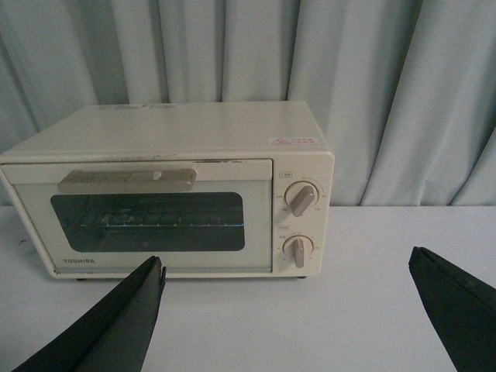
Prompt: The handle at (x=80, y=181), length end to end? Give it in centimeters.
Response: 13 centimeters, roughly.

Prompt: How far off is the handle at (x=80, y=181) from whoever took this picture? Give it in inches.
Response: It's 12 inches away.

